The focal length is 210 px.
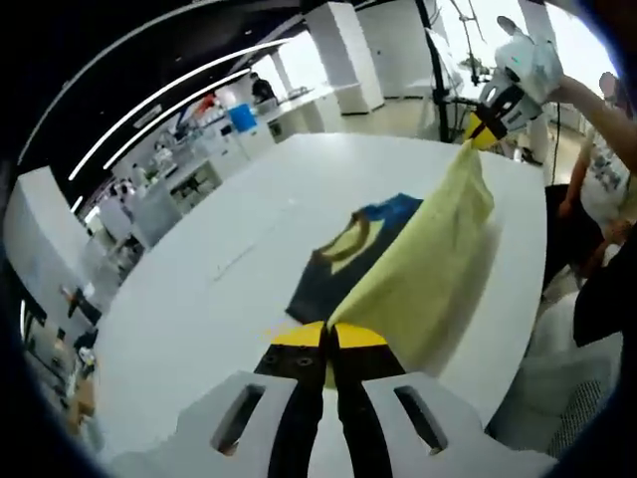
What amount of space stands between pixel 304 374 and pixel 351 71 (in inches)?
183.39

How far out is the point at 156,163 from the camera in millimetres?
3995

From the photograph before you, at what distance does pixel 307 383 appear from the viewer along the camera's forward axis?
0.203ft

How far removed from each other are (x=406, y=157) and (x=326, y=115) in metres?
2.698

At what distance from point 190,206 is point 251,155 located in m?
1.787

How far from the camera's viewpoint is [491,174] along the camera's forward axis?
15.41 inches

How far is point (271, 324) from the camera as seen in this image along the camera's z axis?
12.72 inches

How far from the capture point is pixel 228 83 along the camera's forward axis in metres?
4.724

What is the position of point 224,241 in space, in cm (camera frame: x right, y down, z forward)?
(-29.2, 2.0, 55.3)

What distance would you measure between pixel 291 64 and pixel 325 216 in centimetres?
606.7

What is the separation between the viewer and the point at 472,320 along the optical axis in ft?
0.716

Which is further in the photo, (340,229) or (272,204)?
(272,204)

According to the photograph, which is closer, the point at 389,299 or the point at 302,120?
the point at 389,299

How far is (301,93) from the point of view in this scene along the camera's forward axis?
393.7 centimetres

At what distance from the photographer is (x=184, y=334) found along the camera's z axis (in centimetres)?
35.5

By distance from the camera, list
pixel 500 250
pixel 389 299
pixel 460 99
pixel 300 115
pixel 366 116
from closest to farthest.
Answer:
pixel 389 299, pixel 500 250, pixel 460 99, pixel 300 115, pixel 366 116

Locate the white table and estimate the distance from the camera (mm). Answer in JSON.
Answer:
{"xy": [199, 299], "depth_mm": 419}

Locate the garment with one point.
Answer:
(418, 269)

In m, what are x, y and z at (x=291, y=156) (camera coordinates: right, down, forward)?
(-0.152, -0.329, 0.850)
